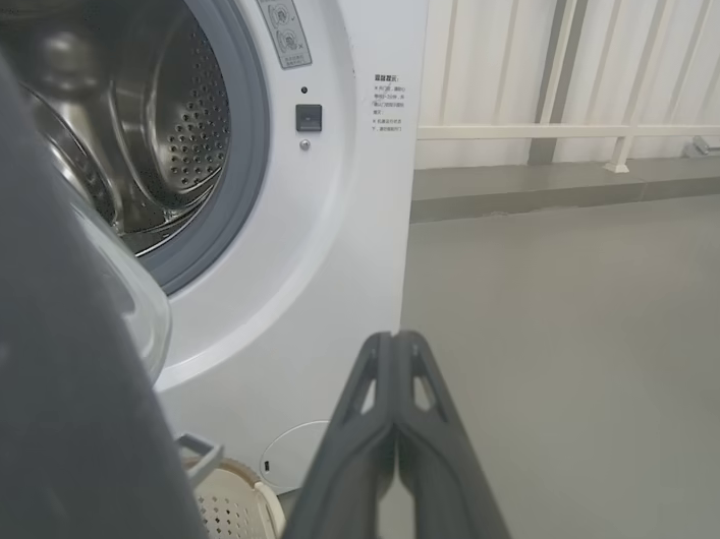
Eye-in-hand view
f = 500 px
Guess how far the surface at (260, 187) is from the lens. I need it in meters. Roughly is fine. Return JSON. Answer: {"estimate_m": 0.43}
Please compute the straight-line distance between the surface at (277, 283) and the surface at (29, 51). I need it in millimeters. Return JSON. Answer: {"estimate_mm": 379}
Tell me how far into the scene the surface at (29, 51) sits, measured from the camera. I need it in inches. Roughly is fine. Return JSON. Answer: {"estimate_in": 22}
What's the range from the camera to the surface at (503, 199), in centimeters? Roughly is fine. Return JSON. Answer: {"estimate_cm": 143}
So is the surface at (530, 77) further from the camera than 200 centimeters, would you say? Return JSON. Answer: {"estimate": false}
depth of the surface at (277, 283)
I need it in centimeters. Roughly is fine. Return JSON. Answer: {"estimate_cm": 48}
